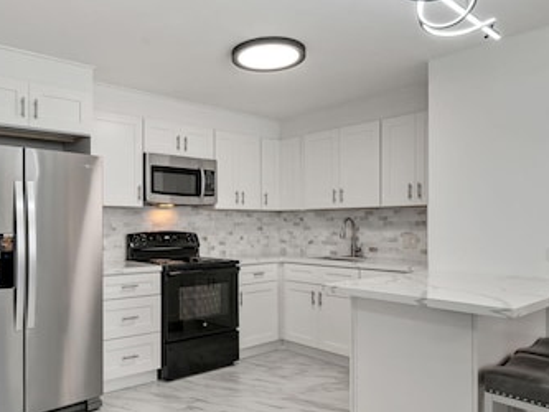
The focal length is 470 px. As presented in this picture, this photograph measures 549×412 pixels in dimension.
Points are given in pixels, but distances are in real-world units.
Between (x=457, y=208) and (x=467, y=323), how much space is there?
4.16ft

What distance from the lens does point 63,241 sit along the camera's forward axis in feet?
9.41

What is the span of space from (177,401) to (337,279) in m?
1.83

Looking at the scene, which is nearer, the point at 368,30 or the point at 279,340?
the point at 368,30

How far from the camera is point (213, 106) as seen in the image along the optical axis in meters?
4.69

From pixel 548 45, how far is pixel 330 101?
6.27 feet

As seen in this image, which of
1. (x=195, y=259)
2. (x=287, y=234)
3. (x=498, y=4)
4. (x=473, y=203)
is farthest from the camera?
(x=287, y=234)

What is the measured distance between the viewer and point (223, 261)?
4173mm

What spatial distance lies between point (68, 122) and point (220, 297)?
1.94m

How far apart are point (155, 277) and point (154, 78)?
1604mm

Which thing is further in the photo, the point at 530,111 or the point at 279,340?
the point at 279,340

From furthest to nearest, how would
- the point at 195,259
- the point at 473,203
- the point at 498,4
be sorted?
the point at 195,259 → the point at 473,203 → the point at 498,4

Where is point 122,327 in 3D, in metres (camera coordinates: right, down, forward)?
(-1.19, 0.95, 3.47)

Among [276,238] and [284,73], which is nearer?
[284,73]

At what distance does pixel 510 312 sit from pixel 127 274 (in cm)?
263

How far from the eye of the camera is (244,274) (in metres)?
4.44

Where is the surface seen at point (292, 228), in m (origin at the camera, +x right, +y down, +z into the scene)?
(0.18, 0.27, 5.50)

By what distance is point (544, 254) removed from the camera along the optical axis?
9.84 ft

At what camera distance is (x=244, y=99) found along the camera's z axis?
4483 millimetres

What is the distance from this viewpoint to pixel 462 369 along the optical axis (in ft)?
7.44

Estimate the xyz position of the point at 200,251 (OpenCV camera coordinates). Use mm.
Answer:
(-782, 474, 4744)

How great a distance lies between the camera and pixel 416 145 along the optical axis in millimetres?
4220

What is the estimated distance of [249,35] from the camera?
9.84 ft
